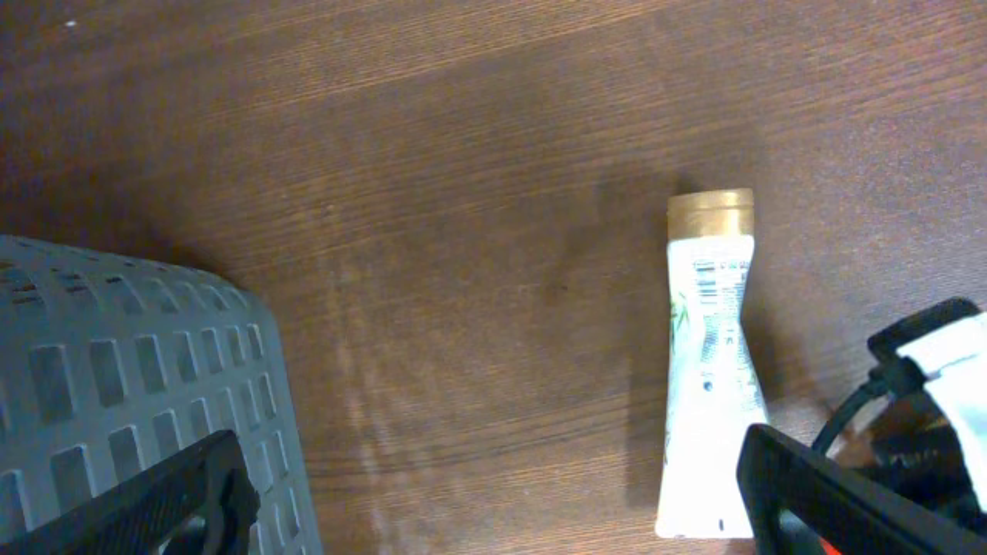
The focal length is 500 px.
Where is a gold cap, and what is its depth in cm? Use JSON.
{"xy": [714, 213], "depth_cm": 29.1}
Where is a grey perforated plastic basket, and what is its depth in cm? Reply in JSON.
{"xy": [142, 359], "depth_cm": 21.4}
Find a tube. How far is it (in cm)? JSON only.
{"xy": [714, 387], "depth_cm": 29.6}
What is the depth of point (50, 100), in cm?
38.7
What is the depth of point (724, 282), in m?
0.29
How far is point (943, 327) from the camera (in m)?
0.21
